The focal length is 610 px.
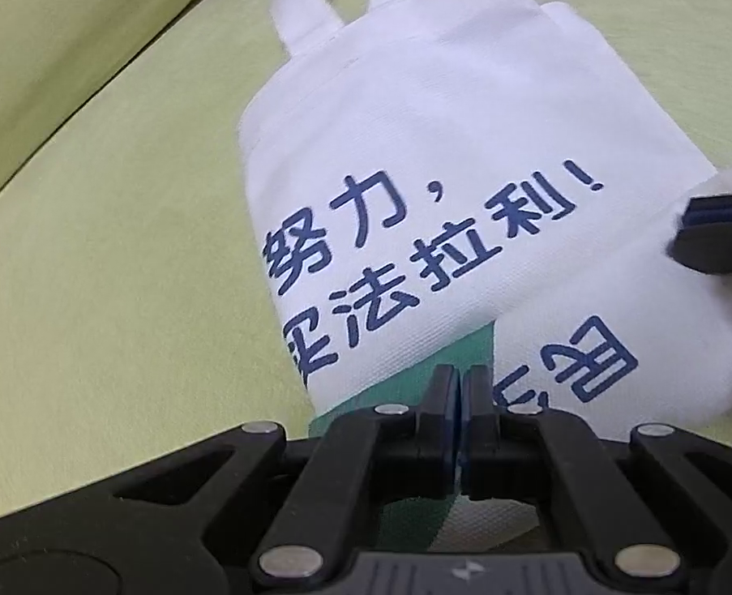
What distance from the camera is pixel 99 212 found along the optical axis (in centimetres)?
33.1

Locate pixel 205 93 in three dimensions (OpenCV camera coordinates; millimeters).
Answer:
(-104, -124, 359)

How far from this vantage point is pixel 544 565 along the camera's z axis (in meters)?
0.062

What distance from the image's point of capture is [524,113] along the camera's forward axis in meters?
0.226

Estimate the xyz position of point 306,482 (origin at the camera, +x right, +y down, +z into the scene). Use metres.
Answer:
(-0.009, 0.027, 0.087)

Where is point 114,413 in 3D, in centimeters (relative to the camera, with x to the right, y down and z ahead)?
(-11.2, 5.1, 24.9)

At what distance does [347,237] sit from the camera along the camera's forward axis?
0.227 meters

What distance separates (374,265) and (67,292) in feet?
0.619

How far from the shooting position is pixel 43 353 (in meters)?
0.287

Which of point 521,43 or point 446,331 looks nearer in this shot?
point 446,331

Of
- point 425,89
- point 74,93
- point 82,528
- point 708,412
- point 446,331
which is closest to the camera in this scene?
point 82,528

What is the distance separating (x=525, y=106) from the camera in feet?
0.745

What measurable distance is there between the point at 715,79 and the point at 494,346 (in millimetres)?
180

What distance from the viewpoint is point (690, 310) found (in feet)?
0.557

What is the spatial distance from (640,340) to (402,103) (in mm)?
132

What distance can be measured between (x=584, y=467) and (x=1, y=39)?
44.0 cm

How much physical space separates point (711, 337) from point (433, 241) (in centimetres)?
10.1

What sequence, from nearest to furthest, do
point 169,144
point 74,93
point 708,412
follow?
point 708,412 → point 169,144 → point 74,93

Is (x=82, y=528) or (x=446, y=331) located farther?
(x=446, y=331)

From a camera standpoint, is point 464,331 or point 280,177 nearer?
point 464,331

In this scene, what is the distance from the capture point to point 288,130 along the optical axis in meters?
0.255

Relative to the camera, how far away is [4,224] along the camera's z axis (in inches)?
14.58

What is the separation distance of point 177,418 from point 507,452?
0.536ft
